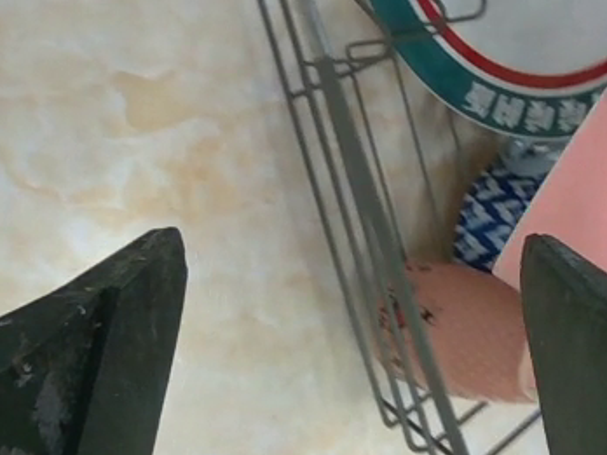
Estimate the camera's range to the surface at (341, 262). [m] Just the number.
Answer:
0.418
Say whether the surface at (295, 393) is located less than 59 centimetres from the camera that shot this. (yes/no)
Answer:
yes
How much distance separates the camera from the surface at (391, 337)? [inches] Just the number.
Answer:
15.6
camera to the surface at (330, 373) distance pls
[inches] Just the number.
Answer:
16.7
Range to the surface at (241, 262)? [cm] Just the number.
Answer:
38.4
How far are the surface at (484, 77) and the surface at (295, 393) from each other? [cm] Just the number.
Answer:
19.3
